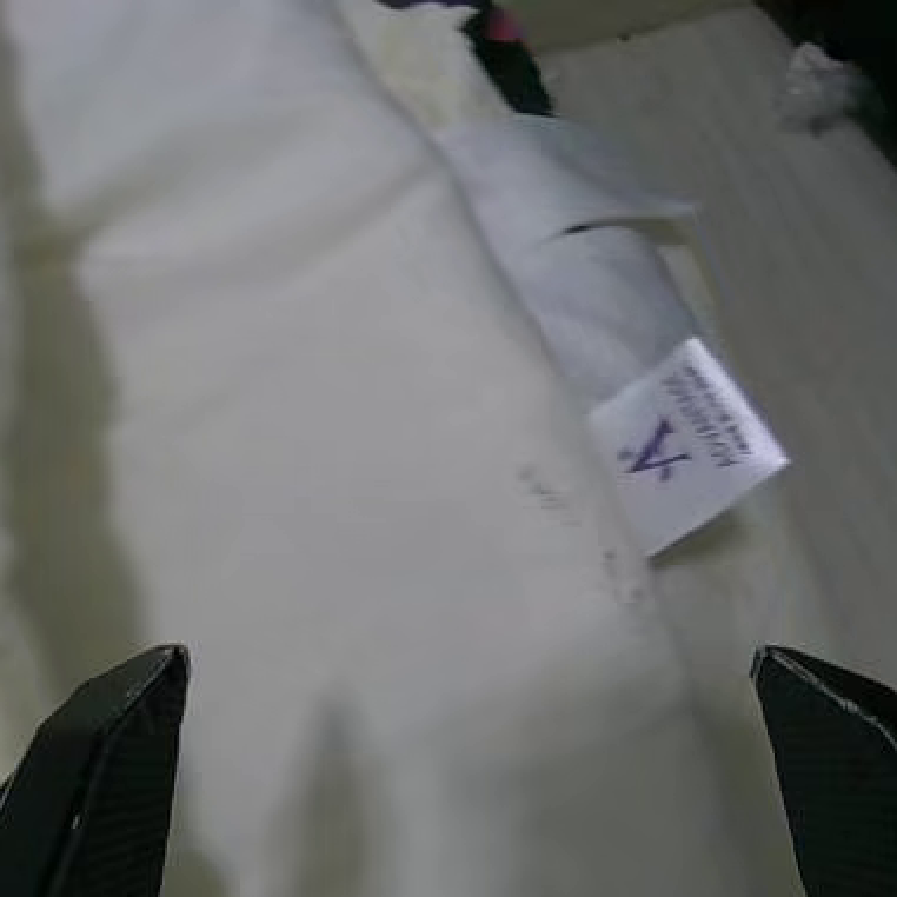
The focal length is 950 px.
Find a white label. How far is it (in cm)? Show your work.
Pixel: (681, 436)
Opposite edges: (619, 488), (743, 398)
Apparent size = sqrt((743 - 619)^2 + (488 - 398)^2) = 153 px
Real size ≈ 3.5 cm
Depth = focal length * real size / apparent size = 950 * 3.5 / 153 = 21.7 cm
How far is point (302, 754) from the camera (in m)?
0.189
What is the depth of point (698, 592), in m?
0.218
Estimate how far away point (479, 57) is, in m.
0.325
